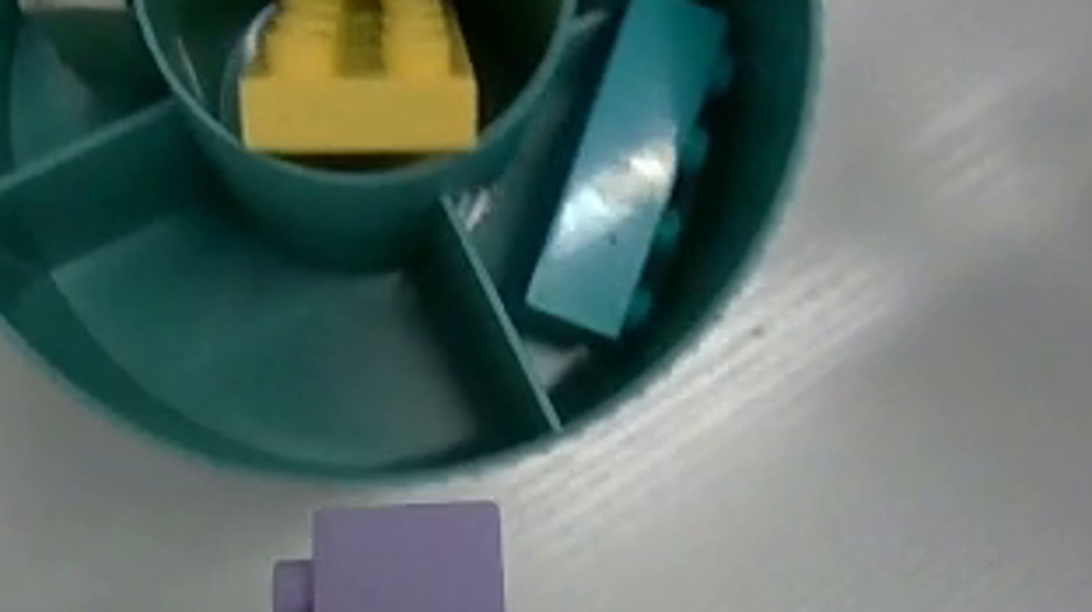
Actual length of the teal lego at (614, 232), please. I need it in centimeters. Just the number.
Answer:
6.4
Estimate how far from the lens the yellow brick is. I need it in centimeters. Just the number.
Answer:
19.4
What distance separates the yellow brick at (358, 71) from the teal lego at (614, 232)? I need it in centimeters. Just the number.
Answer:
7.4
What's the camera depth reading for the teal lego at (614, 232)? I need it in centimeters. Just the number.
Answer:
25.3
